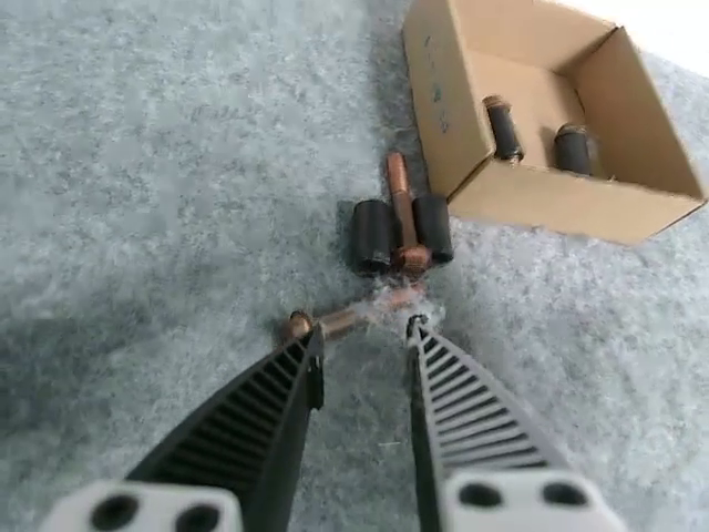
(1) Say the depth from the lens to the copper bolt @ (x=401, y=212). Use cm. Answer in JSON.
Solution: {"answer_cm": 25.0}
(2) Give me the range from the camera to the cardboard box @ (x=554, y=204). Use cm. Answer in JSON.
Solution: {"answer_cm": 26.9}
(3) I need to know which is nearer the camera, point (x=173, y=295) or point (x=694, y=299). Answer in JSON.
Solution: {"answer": "point (x=173, y=295)"}
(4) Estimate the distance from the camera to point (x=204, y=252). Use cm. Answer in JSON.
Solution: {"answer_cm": 21.0}
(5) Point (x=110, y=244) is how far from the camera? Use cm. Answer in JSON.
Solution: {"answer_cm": 19.7}
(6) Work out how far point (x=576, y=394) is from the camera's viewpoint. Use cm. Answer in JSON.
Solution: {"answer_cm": 24.2}
